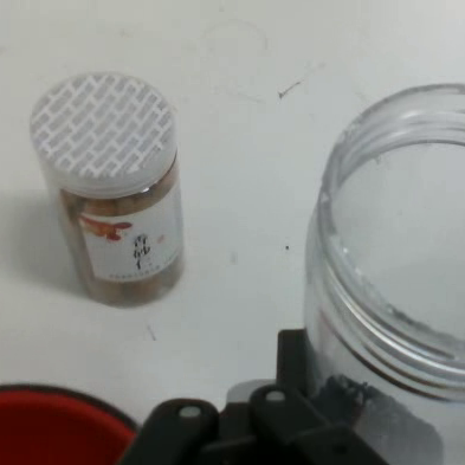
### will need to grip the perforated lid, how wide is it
6.2 cm

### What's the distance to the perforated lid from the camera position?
32.5 cm

